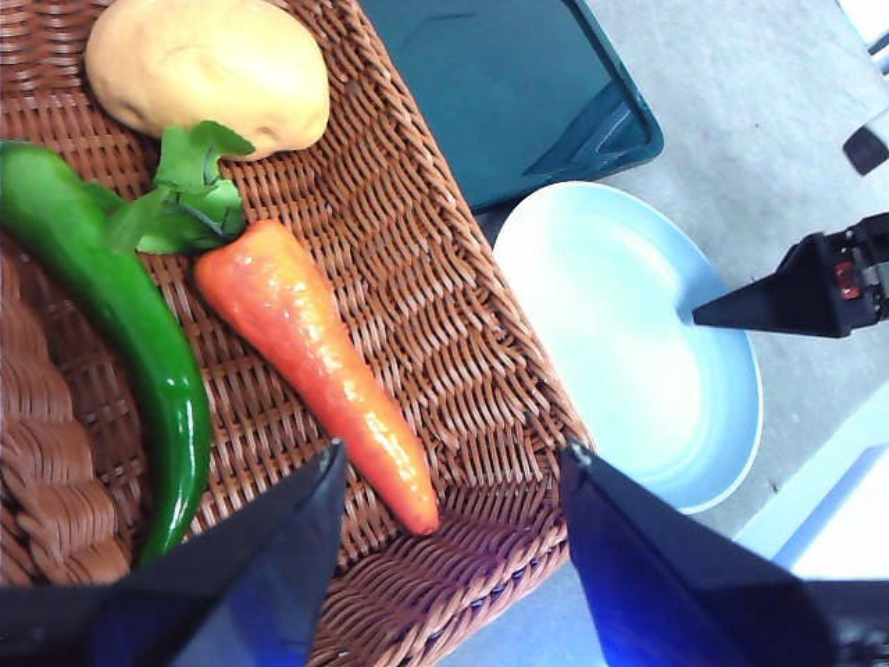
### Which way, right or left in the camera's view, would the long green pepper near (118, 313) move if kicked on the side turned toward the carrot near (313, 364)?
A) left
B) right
A

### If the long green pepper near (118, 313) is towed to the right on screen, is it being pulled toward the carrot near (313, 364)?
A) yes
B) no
A

